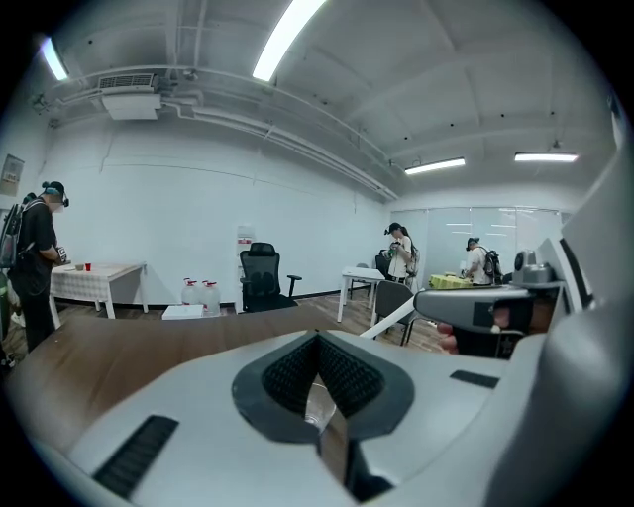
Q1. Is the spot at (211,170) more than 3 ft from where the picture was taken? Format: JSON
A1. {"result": true}

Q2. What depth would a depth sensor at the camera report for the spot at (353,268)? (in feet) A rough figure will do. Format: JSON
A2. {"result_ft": 9}

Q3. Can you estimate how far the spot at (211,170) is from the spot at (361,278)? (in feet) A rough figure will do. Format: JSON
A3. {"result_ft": 10}

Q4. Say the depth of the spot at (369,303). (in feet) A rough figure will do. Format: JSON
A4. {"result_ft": 9}

